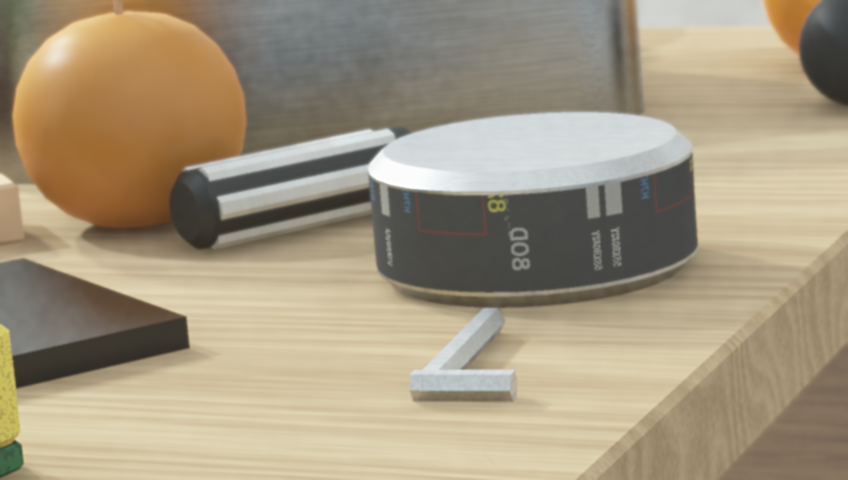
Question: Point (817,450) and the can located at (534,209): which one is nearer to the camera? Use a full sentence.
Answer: Of point (817,450) and the can located at (534,209), the lower depth value goes to the can located at (534,209).

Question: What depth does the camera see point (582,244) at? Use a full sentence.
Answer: From where the picture was taken, point (582,244) is about 681 millimetres away.

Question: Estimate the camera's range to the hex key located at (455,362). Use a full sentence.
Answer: From the lens, the hex key located at (455,362) is about 624 millimetres away.

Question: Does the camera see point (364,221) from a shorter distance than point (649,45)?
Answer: yes

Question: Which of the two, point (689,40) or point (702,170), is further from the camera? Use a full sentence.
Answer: Seen from the camera, of point (689,40) and point (702,170) the further one is point (689,40).

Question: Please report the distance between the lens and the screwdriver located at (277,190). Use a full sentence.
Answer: The screwdriver located at (277,190) has a depth from the camera of 777 millimetres.

